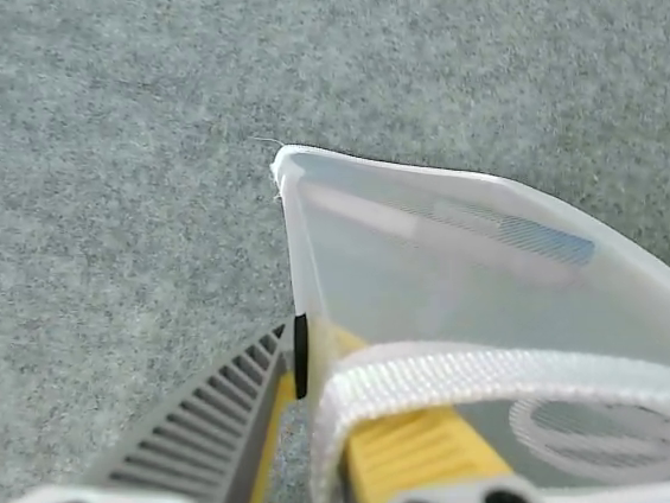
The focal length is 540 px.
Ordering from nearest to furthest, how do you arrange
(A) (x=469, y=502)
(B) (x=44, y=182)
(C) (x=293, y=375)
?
(A) (x=469, y=502), (C) (x=293, y=375), (B) (x=44, y=182)

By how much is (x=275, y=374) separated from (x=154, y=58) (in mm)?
243

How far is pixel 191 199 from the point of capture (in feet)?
0.964

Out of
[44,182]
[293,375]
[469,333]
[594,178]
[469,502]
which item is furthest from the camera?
[594,178]

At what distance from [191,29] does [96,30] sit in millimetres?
50

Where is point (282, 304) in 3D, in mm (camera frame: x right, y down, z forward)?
(-29, 29, 298)

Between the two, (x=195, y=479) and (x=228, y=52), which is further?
(x=228, y=52)

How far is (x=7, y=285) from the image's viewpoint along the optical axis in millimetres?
279

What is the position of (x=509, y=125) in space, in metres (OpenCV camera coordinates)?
(0.104, -0.076, 0.323)

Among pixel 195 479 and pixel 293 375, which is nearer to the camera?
pixel 195 479

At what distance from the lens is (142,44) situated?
0.962 feet

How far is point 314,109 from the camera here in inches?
12.04

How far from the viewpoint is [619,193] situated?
0.333m

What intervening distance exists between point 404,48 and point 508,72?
0.065 meters

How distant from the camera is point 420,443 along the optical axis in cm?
8.7

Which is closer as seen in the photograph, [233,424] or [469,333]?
[233,424]

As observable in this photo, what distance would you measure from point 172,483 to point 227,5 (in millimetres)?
284

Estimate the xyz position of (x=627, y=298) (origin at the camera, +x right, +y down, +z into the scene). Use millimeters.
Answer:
(147, 23, 273)

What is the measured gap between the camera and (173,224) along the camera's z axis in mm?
292

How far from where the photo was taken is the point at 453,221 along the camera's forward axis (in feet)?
0.915

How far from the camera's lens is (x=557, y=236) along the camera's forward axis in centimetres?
29.0

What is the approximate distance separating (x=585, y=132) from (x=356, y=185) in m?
0.156
